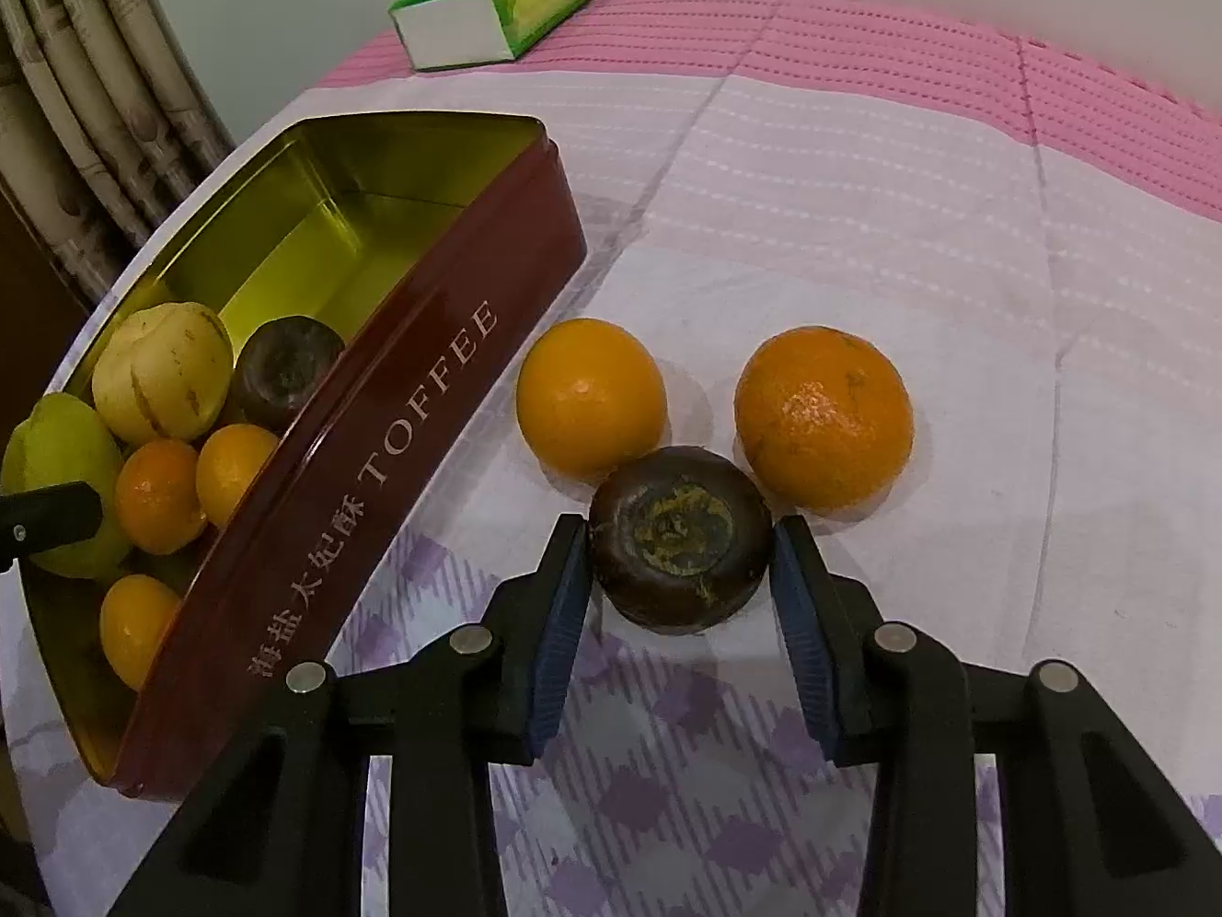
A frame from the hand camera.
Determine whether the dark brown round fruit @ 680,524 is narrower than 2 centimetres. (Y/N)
N

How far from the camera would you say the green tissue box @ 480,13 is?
28.3 centimetres from the camera.

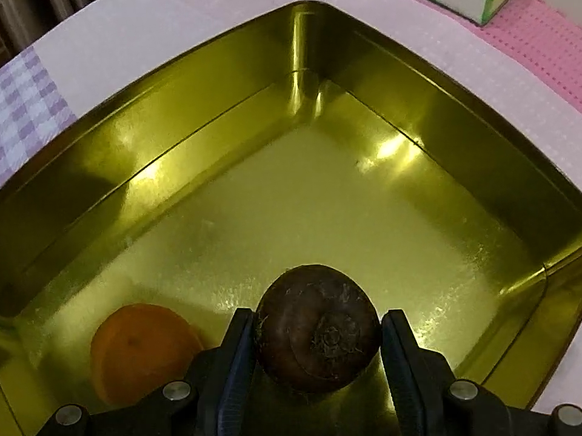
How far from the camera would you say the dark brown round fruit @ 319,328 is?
10.8 centimetres from the camera.

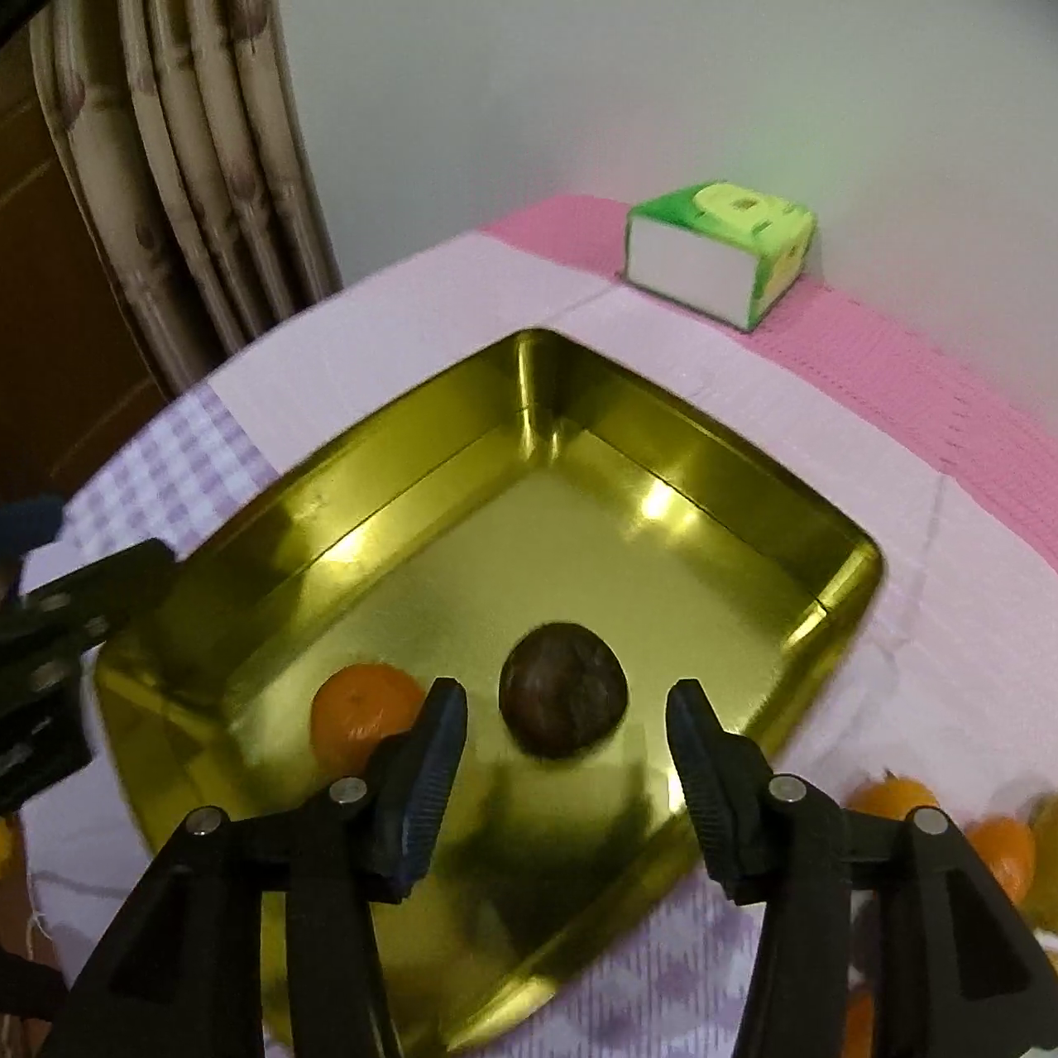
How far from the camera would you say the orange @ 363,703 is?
13.6 centimetres from the camera.

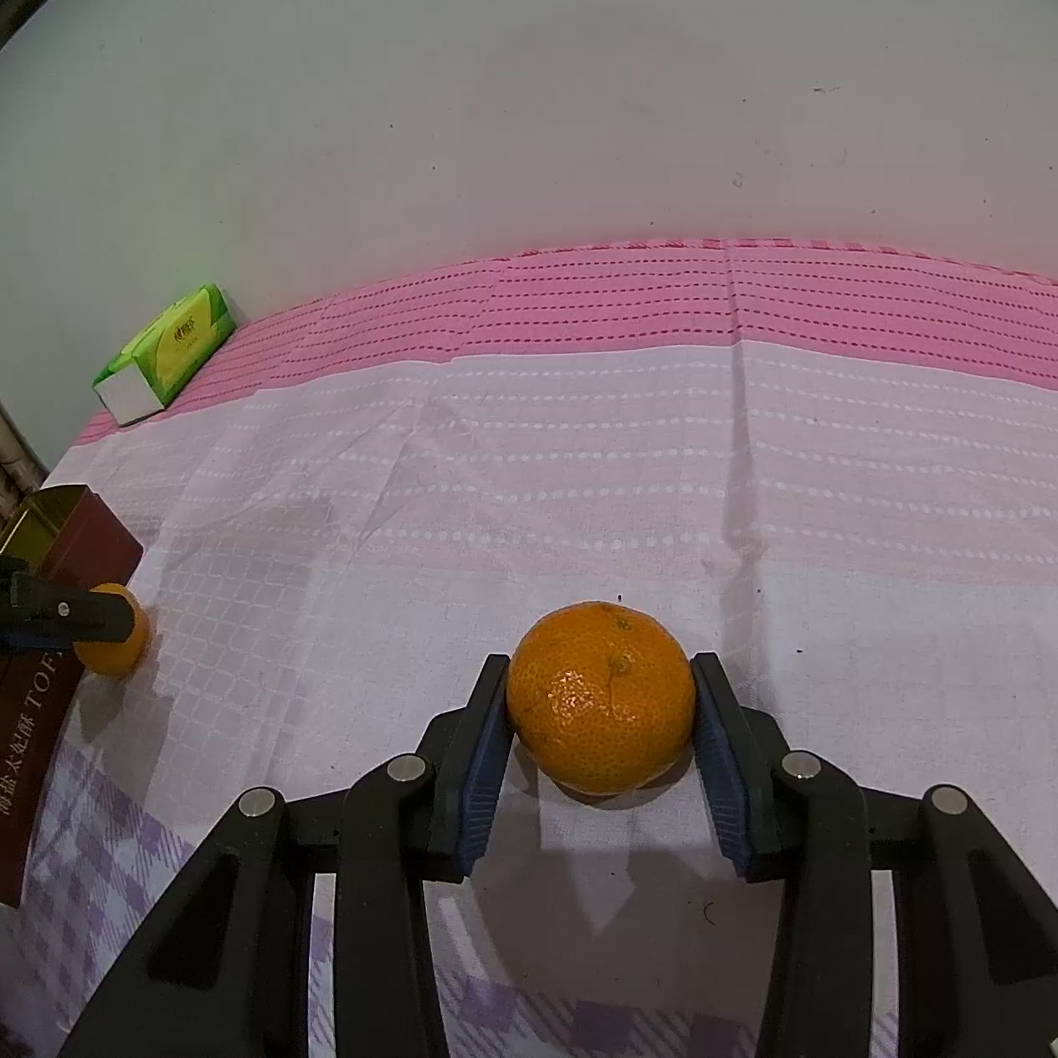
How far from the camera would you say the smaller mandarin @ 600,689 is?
9.3 centimetres from the camera.

